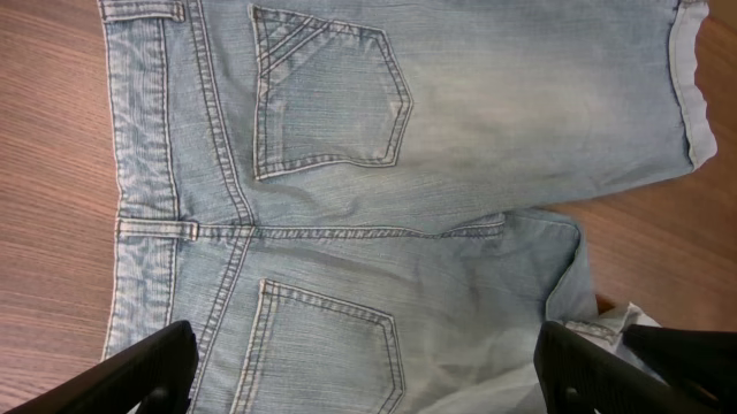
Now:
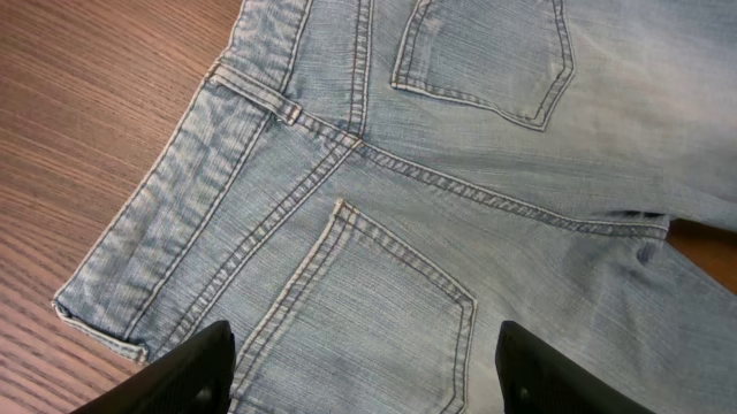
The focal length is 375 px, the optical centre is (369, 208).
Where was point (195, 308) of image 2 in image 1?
hidden
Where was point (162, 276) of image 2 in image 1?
hidden
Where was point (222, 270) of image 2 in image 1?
hidden
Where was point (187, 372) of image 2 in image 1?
on the gripper
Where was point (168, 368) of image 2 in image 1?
on the gripper
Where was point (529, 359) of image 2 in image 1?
on the gripper
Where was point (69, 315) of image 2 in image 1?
out of view
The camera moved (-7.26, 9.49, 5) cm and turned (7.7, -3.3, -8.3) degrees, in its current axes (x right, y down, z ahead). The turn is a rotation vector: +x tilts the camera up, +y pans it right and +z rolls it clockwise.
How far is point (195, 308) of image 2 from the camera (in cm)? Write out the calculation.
In image 1: hidden, so can't triangulate
Estimated depth ≈ 21.1 cm
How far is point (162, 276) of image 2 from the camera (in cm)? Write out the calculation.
In image 1: hidden, so can't triangulate
Estimated depth ≈ 21.0 cm
